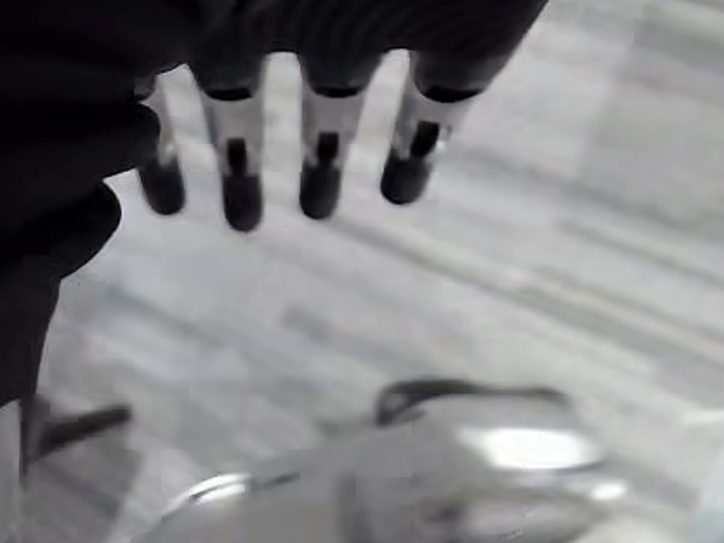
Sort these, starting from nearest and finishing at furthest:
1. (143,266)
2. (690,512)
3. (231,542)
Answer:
(231,542)
(690,512)
(143,266)

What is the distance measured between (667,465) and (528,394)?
0.452 feet

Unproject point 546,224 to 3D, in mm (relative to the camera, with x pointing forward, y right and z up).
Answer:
(594, 191, 49)

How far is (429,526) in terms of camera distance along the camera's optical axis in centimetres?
23.7

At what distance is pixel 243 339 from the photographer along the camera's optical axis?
62.0 centimetres

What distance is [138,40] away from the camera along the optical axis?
0.169ft

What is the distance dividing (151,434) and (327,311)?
0.880 ft

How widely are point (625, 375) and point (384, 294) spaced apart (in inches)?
9.87

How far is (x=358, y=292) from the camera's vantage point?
2.000ft

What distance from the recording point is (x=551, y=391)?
0.58m

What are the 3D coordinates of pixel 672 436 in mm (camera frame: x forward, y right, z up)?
(562, 297, -161)

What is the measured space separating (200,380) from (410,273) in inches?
11.11

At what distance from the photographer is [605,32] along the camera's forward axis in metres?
0.61

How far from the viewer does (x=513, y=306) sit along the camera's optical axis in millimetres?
590

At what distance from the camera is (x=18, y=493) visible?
0.10 m

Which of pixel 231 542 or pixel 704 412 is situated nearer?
pixel 231 542

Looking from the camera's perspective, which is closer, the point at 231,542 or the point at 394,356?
the point at 231,542

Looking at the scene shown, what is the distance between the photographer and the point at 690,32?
599 mm

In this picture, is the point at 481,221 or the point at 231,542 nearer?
the point at 231,542

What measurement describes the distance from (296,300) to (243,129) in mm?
474

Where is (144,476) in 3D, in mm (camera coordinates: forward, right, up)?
(619, -268, -253)

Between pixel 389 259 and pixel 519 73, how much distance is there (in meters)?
0.25

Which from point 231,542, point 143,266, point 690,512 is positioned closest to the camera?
point 231,542
